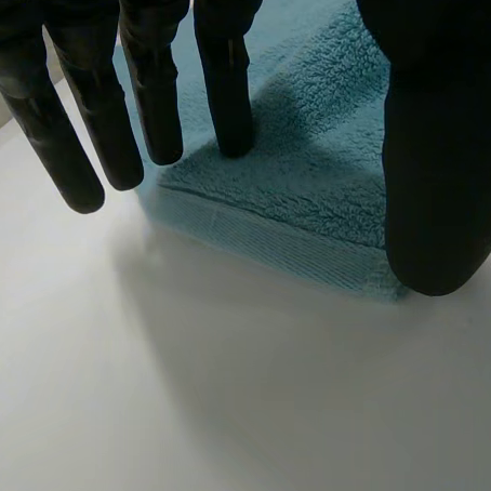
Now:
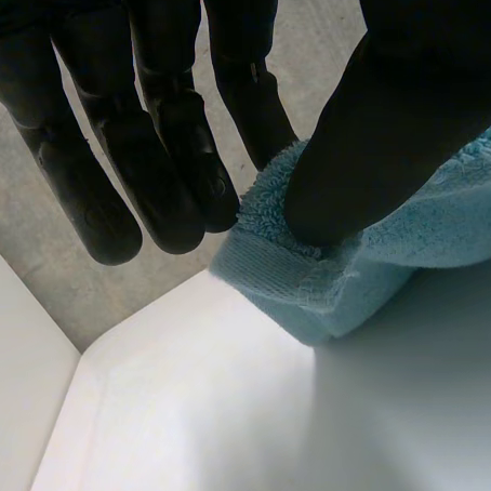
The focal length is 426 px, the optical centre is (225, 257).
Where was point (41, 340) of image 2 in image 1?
out of view
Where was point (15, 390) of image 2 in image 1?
out of view
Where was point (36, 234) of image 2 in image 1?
out of view
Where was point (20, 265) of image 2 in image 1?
out of view
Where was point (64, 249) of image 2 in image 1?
out of view
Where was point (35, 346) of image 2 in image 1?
out of view
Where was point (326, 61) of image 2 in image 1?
out of view
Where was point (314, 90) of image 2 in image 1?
out of view
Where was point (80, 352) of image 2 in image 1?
out of view
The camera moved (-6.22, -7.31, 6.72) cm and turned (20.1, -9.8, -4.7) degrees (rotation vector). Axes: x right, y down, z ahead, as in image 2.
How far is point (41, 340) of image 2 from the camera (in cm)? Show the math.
Match in image 1: out of view, so can't triangulate
Depth by eye ~ 55.1 cm
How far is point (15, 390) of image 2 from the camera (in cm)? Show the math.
Match in image 1: out of view, so can't triangulate
Depth by eye ~ 43.9 cm
